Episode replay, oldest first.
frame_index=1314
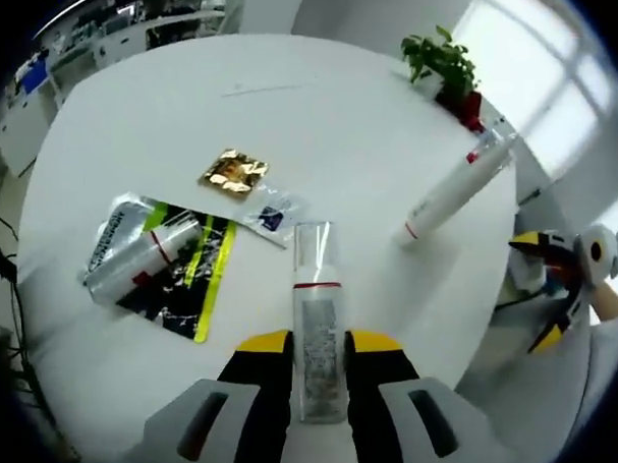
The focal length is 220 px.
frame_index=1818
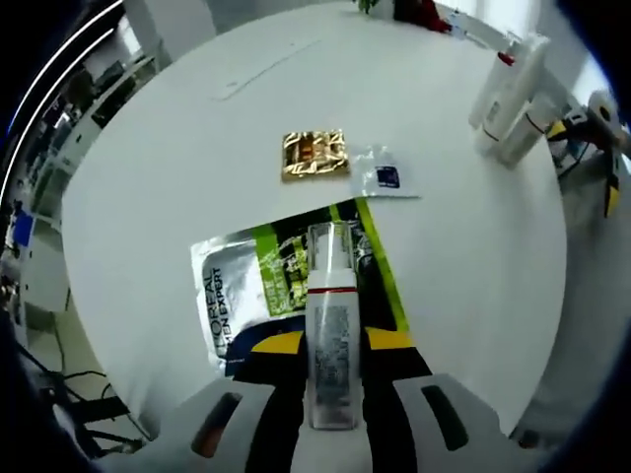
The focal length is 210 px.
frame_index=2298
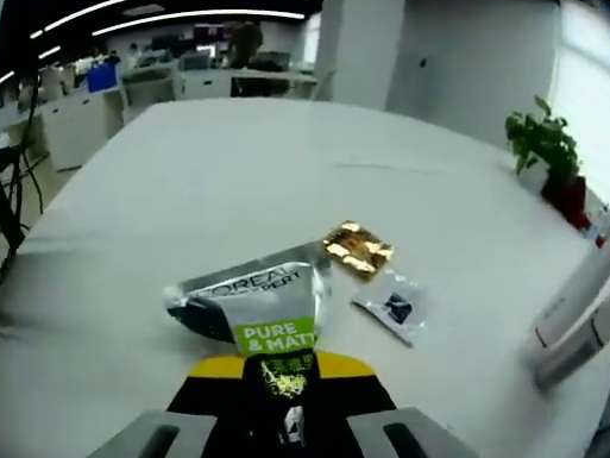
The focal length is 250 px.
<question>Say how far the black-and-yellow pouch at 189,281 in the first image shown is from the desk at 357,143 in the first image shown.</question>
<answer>roughly 0.310 m</answer>
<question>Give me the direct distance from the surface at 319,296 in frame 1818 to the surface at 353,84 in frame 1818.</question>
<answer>roughly 0.291 m</answer>
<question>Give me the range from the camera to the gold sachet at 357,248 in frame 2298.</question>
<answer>roughly 0.226 m</answer>
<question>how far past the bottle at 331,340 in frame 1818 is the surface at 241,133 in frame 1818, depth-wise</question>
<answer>roughly 0.124 m</answer>
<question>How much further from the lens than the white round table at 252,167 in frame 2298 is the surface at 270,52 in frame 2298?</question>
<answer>roughly 2.592 m</answer>
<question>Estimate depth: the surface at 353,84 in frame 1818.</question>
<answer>roughly 0.244 m</answer>
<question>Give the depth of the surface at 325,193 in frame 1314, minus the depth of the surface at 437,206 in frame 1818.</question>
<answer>0.085 m</answer>
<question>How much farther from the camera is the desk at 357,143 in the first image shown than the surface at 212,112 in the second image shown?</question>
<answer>0.087 m</answer>
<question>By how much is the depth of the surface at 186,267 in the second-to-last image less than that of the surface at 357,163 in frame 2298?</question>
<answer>0.232 m</answer>
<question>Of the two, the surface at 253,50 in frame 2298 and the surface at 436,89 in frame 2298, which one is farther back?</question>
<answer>the surface at 253,50 in frame 2298</answer>
